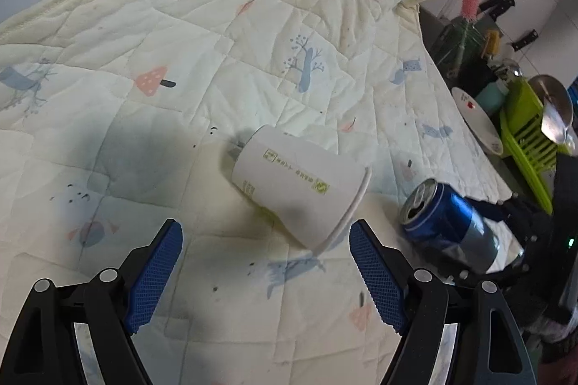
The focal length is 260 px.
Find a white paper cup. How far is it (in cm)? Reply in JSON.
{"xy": [313, 189], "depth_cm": 15.6}
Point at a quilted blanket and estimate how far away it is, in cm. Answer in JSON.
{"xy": [100, 116], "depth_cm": 17.0}
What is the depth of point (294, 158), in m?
0.166
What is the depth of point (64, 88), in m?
0.146
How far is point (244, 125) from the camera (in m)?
0.226
